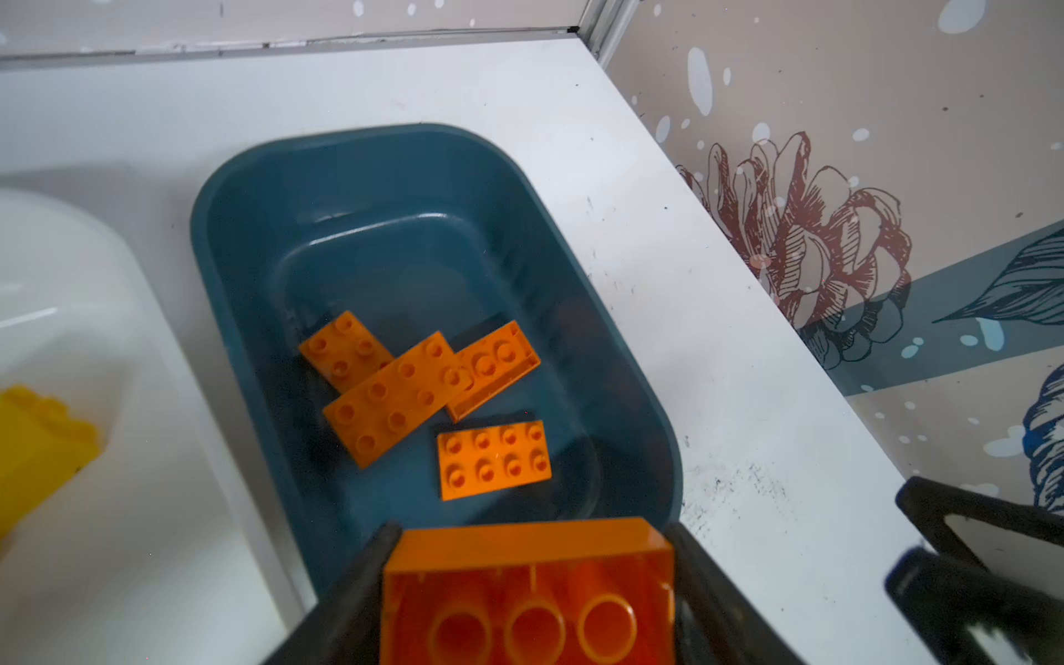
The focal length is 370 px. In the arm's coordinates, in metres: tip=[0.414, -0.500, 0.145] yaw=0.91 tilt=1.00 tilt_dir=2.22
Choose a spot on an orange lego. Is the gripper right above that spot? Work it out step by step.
Orange lego: pixel (527, 576)
Spot straight below the gripper: (529, 536)
Error right in the picture ~ -0.007 m
Error up in the picture ~ -0.007 m
Picture right, in the arm's axes = (cos(yaw), sin(yaw)) = (cos(0.91), sin(0.91)) = (0.614, 0.790)
Picture up, in the arm's axes = (-sin(yaw), cos(yaw)) = (-0.790, 0.614)
Move = error right * picture right + error up * picture up = -0.007 * (0.614, 0.790) + (-0.007) * (-0.790, 0.614) = (0.001, -0.010) m
Goal = tip + move = (0.414, -0.500) + (0.001, -0.010) = (0.415, -0.510) m
Distance to move = sqrt(0.001**2 + (-0.010)**2) = 0.010 m
Lined up (within 0.02 m)? 0.010 < 0.02, so yes
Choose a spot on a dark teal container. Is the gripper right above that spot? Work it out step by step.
Dark teal container: pixel (258, 189)
Spot straight below the gripper: (529, 536)
Error right in the picture ~ -0.112 m
Error up in the picture ~ 0.136 m
Picture right, in the arm's axes = (cos(yaw), sin(yaw)) = (cos(0.91), sin(0.91)) = (0.614, 0.790)
Picture up, in the arm's axes = (-sin(yaw), cos(yaw)) = (-0.790, 0.614)
Move = error right * picture right + error up * picture up = -0.112 * (0.614, 0.790) + 0.136 * (-0.790, 0.614) = (-0.176, -0.005) m
Goal = tip + move = (0.414, -0.500) + (-0.176, -0.005) = (0.238, -0.505) m
Distance to move = sqrt((-0.176)**2 + (-0.005)**2) = 0.176 m
Lined up (within 0.02 m)? 0.176 >= 0.02, so no
